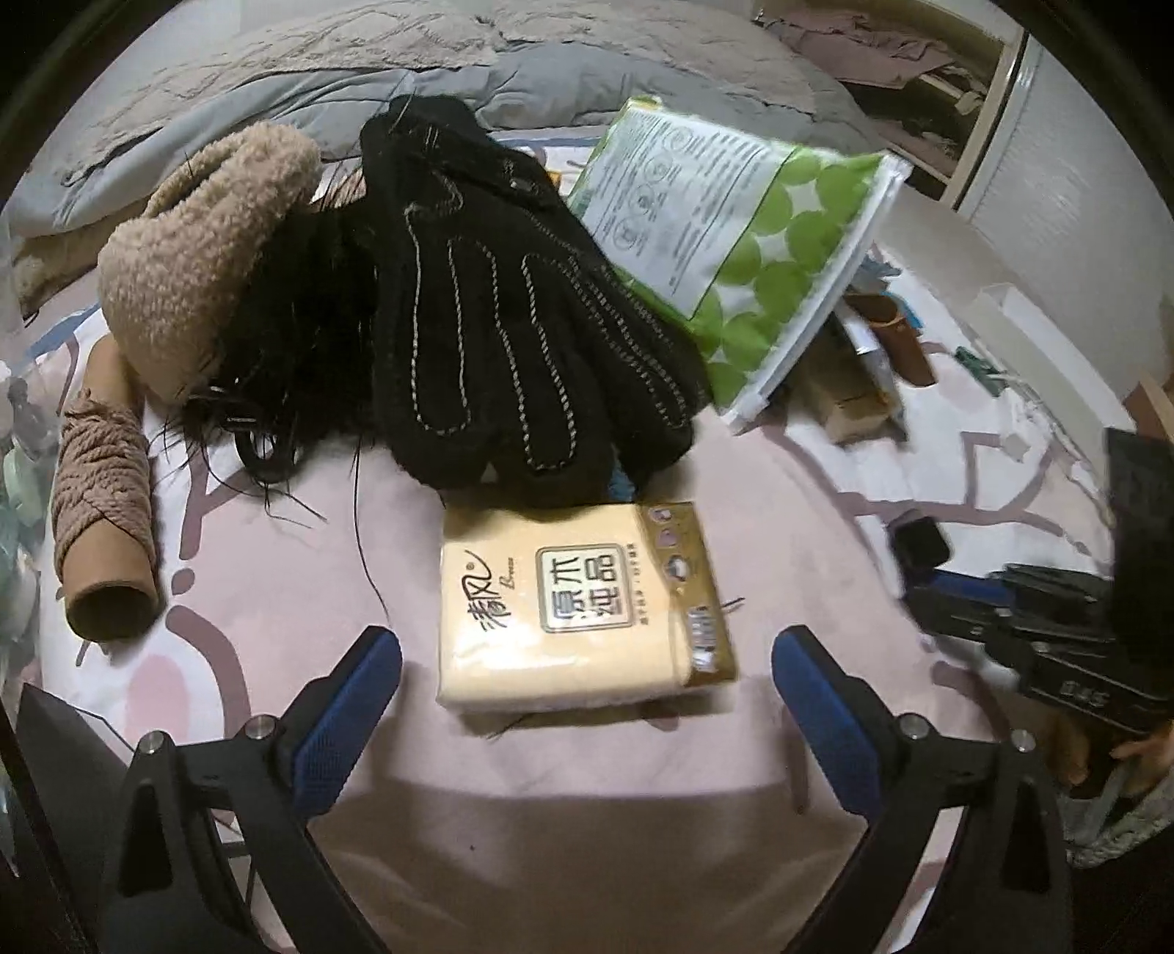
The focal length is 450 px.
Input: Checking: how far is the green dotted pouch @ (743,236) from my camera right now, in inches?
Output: 5.9
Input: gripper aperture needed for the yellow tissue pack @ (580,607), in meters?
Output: 0.069
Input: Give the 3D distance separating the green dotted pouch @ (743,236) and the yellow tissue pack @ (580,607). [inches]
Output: 6.0
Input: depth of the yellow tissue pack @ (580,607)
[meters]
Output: 0.107
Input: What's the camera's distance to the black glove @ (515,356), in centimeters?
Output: 12.1
